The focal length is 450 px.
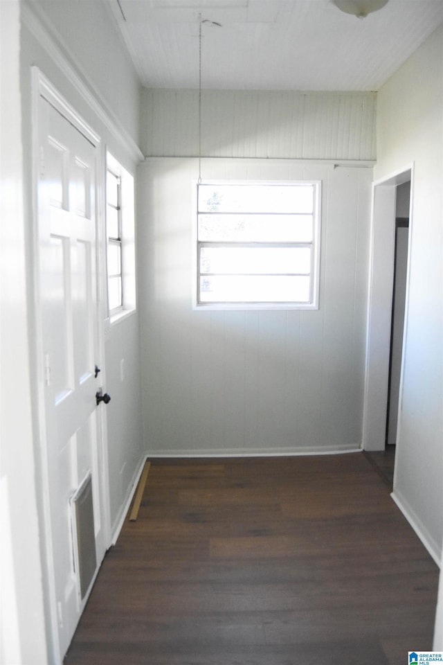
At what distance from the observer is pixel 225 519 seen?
2799 mm

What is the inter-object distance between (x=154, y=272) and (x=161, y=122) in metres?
1.13

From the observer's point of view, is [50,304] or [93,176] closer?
[50,304]

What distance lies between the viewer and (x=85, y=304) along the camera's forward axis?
206 centimetres

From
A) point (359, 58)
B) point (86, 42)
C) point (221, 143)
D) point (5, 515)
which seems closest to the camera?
point (5, 515)

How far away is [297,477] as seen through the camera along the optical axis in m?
3.36

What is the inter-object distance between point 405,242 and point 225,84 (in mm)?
1884

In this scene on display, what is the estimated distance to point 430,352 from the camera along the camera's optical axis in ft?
8.43

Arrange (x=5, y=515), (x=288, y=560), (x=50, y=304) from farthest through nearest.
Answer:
(x=288, y=560), (x=50, y=304), (x=5, y=515)

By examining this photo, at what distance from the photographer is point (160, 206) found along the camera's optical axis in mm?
3490

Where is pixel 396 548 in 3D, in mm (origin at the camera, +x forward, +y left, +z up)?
(2508, -979, -1208)

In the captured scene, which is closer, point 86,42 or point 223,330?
point 86,42

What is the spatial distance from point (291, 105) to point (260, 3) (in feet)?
3.97

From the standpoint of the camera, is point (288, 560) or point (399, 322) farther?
point (399, 322)

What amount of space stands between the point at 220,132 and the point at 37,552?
317 centimetres

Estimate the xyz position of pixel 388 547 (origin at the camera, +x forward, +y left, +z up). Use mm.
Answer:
(2514, -939, -1207)

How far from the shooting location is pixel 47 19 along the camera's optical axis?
1.41m

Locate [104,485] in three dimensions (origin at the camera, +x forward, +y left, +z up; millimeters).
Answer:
(2371, 618, -808)

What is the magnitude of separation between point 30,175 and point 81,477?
51.4 inches

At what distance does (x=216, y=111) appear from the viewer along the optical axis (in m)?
3.43

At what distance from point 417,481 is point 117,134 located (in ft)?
8.95

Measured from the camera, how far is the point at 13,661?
1.00 metres

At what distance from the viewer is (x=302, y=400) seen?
3.71 m
